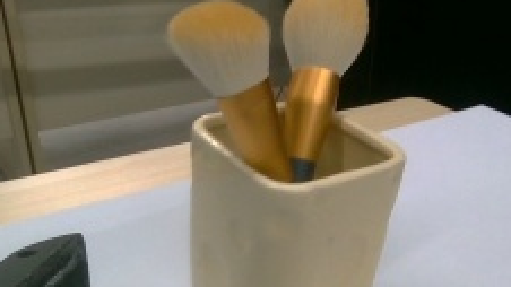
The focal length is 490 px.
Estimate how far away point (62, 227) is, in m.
0.332
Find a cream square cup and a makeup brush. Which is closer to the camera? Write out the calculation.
Cream square cup: pixel (286, 236), depth ≈ 20.1 cm
Makeup brush: pixel (220, 32), depth ≈ 17.3 cm
Depths: 17.3 < 20.1
Answer: makeup brush
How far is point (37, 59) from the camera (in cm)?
129.7
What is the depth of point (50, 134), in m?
1.568
